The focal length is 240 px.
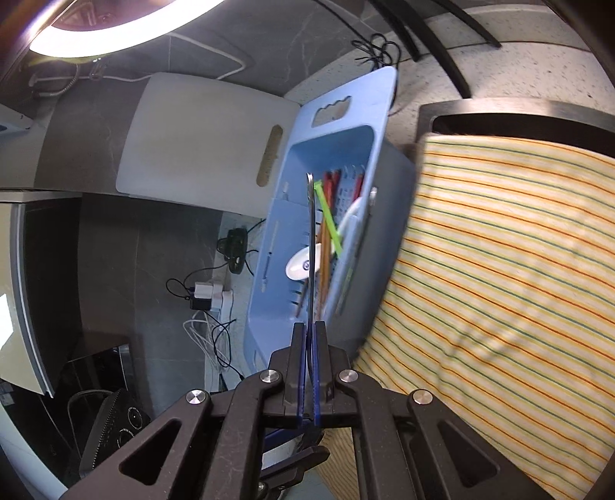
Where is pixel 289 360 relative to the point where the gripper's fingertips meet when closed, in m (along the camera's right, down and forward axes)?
(-0.009, 0.001, -0.038)

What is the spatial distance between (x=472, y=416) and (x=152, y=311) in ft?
2.869

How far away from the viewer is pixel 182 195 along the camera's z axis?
1.377 ft

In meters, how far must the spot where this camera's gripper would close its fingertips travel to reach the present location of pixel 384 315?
0.092

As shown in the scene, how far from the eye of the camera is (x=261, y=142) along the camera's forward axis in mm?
449

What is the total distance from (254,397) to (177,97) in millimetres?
540

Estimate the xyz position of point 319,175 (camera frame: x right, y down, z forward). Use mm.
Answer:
(14, -130, 318)

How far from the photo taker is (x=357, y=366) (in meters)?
0.217

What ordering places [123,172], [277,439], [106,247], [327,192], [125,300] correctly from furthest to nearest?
[125,300]
[106,247]
[123,172]
[327,192]
[277,439]

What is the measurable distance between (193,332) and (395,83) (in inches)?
34.37

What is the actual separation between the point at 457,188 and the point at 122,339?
0.984 metres

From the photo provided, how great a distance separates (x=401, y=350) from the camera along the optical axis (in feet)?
0.572

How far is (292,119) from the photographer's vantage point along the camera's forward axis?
456 millimetres

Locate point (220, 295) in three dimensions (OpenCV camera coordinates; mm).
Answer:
(-271, 84, 685)

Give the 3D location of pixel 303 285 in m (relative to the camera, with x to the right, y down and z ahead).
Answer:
(-0.009, 0.027, 0.356)

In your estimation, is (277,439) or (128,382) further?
(128,382)

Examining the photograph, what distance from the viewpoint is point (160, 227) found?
64.1 cm

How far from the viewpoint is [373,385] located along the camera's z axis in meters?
0.073

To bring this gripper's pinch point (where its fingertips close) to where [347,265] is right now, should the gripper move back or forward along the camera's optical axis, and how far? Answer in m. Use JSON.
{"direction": "forward", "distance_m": 0.040}

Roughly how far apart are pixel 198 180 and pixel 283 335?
34.7 centimetres

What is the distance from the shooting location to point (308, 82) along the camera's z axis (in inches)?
13.88

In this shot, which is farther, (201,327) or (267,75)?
(201,327)

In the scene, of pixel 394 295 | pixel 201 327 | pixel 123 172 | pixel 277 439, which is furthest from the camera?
pixel 201 327

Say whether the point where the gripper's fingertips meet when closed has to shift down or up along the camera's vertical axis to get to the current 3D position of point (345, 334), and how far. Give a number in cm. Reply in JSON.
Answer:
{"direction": "down", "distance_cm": 2.3}

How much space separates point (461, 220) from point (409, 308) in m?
0.079

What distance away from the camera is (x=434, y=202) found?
160mm

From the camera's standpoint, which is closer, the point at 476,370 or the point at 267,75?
the point at 476,370
